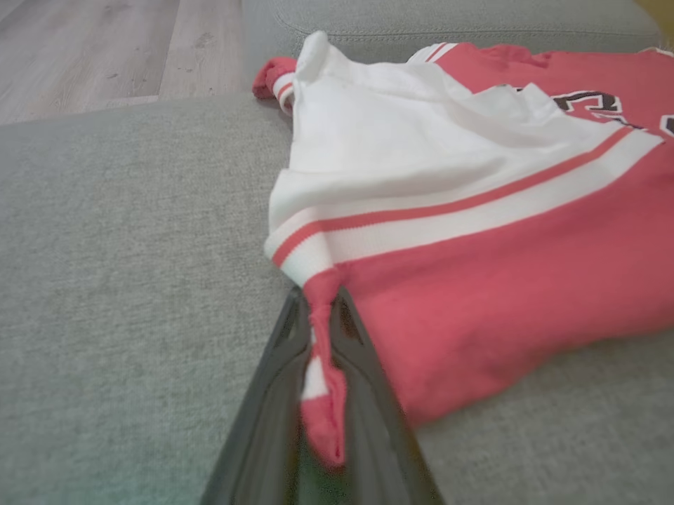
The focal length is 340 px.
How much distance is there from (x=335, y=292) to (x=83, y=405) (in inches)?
2.73

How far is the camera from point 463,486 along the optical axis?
0.072 meters

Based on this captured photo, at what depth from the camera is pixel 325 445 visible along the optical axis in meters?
0.068

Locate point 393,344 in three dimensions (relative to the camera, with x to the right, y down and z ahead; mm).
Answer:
(15, 24, 90)

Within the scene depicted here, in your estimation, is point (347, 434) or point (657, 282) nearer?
point (347, 434)

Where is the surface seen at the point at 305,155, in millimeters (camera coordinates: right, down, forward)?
(-11, -35, 123)

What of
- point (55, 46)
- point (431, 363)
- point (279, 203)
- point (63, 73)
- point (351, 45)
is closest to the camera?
point (431, 363)

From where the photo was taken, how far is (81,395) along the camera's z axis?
0.262ft

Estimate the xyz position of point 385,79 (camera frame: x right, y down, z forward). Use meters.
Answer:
(0.022, -0.078, 0.159)

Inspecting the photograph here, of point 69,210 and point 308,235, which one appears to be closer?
point 308,235

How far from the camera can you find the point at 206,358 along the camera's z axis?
0.088 m

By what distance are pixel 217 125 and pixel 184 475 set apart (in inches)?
6.16

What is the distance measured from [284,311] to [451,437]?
0.165 ft

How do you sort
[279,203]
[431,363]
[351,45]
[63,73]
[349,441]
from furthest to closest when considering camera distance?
[63,73], [351,45], [279,203], [431,363], [349,441]

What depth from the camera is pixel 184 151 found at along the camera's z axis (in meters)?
0.154

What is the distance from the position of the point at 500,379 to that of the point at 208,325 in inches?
3.12

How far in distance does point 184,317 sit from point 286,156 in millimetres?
86

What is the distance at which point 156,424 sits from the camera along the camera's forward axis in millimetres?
77

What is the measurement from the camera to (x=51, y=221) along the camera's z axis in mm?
120

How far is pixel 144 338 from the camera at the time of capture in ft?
0.297

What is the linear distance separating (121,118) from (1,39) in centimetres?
158.4

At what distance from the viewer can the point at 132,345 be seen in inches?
3.51

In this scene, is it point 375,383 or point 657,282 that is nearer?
point 375,383
